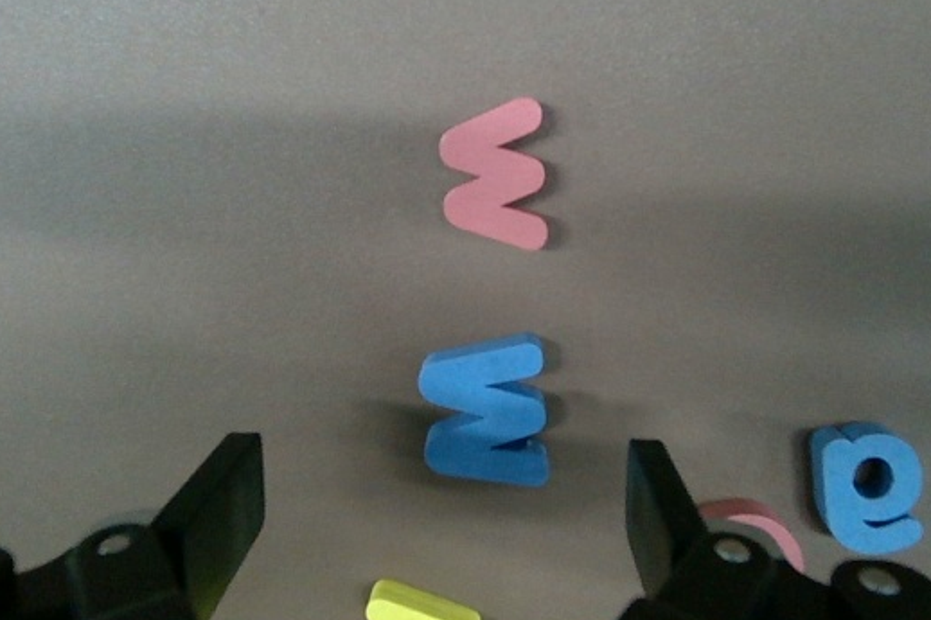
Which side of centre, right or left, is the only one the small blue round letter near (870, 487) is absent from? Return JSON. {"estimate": "left"}
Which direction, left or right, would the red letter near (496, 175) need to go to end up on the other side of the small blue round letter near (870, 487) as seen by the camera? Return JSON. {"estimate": "right"}
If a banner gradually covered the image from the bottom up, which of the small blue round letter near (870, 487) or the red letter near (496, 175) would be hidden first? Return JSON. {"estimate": "the small blue round letter"}
